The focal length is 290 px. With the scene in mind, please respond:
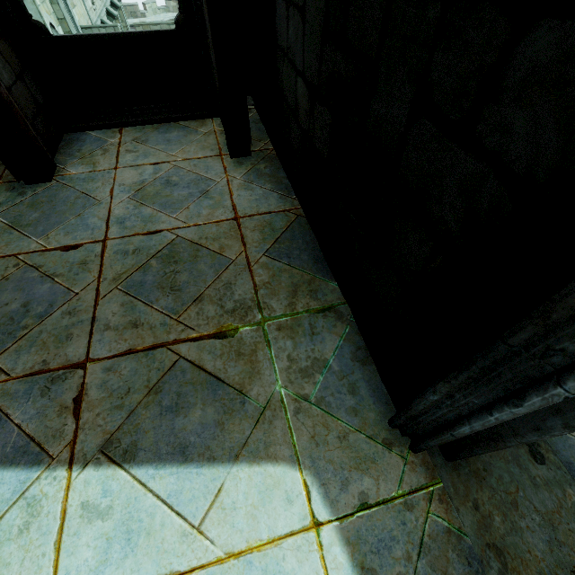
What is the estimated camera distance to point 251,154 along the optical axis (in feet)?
11.5

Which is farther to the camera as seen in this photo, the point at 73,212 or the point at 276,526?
the point at 73,212

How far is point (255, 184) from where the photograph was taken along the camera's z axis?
315cm

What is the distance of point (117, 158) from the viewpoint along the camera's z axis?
3434mm

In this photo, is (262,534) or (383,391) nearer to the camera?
(262,534)

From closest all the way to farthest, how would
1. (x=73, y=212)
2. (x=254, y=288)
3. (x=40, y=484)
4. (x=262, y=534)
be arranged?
(x=262, y=534) → (x=40, y=484) → (x=254, y=288) → (x=73, y=212)

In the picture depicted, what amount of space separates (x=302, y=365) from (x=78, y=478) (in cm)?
137

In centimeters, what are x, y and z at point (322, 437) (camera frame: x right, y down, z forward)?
(21, 87, 167)

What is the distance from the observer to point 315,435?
5.50ft

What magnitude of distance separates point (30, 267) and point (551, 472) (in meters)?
3.84

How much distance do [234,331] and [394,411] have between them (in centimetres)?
117

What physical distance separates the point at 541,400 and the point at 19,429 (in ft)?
8.18

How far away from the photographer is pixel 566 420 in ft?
2.90

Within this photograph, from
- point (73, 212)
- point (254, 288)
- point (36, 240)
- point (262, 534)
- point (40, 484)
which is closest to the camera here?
point (262, 534)

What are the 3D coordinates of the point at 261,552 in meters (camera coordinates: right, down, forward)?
(-0.12, 1.27, 1.37)

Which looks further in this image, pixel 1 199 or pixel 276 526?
pixel 1 199

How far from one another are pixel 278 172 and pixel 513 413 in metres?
3.06

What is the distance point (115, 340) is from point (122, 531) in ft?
3.62

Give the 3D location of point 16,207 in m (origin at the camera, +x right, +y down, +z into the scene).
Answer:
(-2.71, -0.80, 2.88)

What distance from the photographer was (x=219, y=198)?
118 inches

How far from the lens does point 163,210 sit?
287 cm

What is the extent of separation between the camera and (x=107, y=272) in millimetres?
2387

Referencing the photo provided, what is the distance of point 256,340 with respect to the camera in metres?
2.03
